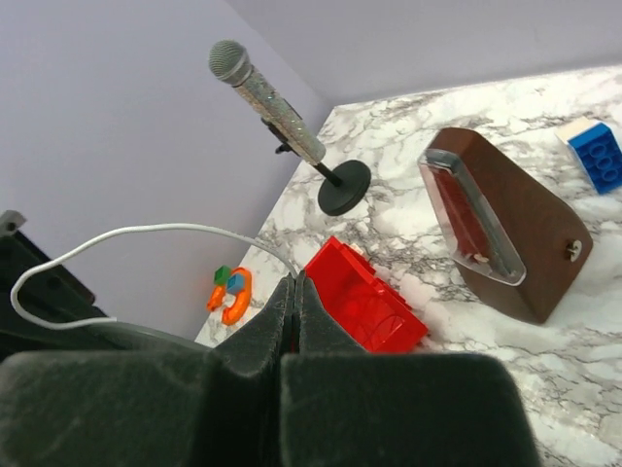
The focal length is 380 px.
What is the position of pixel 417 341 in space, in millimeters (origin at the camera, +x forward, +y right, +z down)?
(427, 117, 118)

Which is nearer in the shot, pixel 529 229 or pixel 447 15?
pixel 529 229

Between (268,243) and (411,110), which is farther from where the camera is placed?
(268,243)

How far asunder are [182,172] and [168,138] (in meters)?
0.07

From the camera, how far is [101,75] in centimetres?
67.2

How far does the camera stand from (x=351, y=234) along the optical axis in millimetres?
636

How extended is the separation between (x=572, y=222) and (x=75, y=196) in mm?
750

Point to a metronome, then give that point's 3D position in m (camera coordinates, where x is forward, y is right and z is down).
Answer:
[505, 233], at (0.313, 0.159, -0.001)

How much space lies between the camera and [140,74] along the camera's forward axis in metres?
0.70

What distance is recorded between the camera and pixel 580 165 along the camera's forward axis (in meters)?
0.39

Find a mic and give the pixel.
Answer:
(267, 97)

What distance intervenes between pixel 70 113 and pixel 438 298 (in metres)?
0.67

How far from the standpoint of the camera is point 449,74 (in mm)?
630

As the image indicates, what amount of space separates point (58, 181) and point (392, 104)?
62.9cm

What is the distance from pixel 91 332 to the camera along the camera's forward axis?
244 mm

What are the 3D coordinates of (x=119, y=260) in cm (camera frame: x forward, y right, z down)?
(73.8, -37.9, 4.8)

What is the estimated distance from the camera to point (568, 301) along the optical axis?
14.37 inches

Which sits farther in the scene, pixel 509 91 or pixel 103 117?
pixel 103 117

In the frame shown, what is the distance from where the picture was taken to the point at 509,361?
0.38 m
